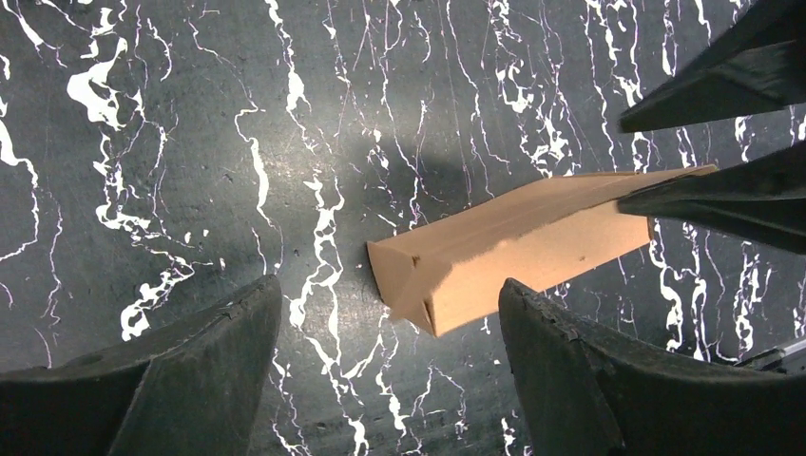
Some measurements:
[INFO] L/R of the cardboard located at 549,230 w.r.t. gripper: right
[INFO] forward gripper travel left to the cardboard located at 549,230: 7.7 cm
